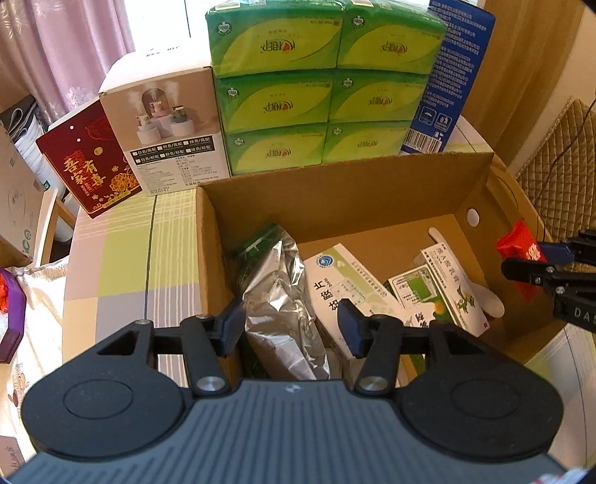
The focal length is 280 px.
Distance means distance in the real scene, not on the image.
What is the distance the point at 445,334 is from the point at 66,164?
356mm

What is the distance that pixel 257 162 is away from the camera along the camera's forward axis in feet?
1.046

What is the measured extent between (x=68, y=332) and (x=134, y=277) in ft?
0.378

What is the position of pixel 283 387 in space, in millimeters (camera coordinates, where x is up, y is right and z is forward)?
(-34, -3, 63)

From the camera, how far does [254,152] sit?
302 mm

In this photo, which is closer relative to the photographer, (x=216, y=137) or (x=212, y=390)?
(x=212, y=390)

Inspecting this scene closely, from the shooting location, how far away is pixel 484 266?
29.7cm

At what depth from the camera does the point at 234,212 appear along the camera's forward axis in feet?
0.768

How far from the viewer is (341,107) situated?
0.265 meters

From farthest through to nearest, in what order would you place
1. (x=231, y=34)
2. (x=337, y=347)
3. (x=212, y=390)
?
(x=337, y=347) > (x=231, y=34) > (x=212, y=390)

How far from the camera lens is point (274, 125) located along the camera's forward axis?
0.887 ft

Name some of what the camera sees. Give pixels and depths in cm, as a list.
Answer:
- silver foil bag (283, 298): 22.4 cm
- white humidifier box (168, 127): 23.9 cm
- open cardboard box (335, 194): 24.9 cm
- checked tablecloth (123, 261): 28.8 cm
- white spoon (484, 298): 27.2 cm
- red candy packet (520, 246): 14.2 cm

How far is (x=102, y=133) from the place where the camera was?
0.223 metres

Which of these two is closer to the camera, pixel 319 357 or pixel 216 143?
pixel 319 357

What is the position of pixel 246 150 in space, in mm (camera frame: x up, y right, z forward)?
(110, -57, 297)

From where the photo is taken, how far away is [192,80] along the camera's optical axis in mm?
199

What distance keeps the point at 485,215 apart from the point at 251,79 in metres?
0.298

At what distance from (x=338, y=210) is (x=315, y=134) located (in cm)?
9.5
